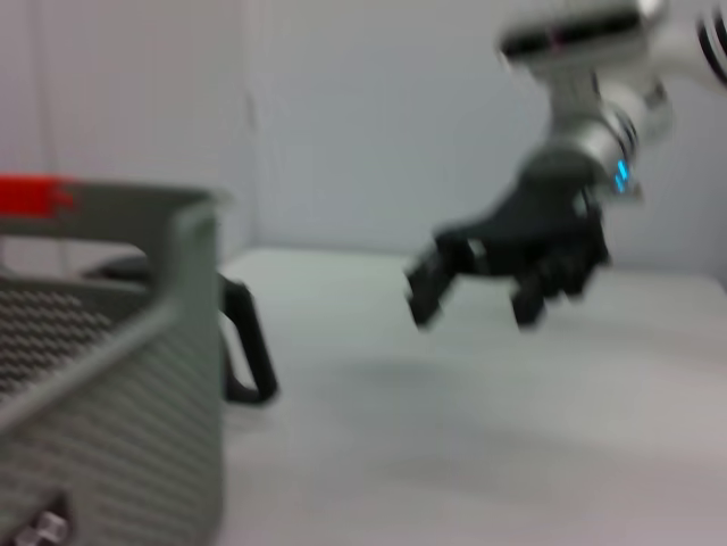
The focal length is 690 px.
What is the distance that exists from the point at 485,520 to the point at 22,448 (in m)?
0.245

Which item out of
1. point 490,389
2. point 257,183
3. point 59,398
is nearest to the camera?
point 59,398

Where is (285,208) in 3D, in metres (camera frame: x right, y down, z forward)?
(-0.096, -0.093, 0.932)

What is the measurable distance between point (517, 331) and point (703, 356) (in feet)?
0.480

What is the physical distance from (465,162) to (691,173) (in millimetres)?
252

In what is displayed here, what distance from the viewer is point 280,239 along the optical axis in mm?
949

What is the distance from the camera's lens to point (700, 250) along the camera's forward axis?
809 millimetres

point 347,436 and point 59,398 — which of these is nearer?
point 59,398

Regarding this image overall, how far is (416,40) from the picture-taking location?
2.677 feet

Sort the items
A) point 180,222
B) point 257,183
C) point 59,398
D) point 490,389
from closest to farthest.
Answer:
point 59,398, point 180,222, point 490,389, point 257,183

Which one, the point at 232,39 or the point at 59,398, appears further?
the point at 232,39

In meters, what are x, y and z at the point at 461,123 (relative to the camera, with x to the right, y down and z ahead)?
(0.126, -0.185, 0.832)

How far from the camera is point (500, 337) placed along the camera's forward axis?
0.602m

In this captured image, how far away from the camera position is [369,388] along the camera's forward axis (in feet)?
1.711

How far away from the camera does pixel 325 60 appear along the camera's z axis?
851 mm

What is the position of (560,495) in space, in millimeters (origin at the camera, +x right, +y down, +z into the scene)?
(116, 123, 396)

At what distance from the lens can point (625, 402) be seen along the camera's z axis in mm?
492

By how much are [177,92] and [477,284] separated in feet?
1.271

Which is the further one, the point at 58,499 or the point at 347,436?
the point at 347,436

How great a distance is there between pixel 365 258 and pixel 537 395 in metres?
0.362

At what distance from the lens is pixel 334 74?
854 mm

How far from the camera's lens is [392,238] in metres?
0.901

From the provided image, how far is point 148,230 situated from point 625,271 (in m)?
0.560
